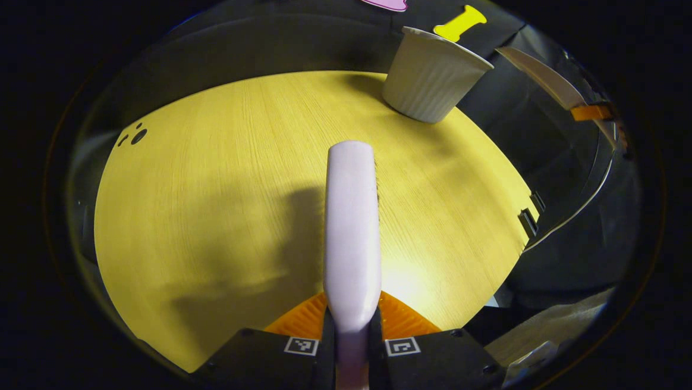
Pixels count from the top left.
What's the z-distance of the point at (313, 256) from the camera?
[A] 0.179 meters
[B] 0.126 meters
A
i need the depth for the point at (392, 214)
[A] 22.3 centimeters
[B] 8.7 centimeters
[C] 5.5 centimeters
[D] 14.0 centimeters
A
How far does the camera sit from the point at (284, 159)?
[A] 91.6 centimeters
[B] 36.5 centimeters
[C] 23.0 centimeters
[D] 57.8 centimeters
C
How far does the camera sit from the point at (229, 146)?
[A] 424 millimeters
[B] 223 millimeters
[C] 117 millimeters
B
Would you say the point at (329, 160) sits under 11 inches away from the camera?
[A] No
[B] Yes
B
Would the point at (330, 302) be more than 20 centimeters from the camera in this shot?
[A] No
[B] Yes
A
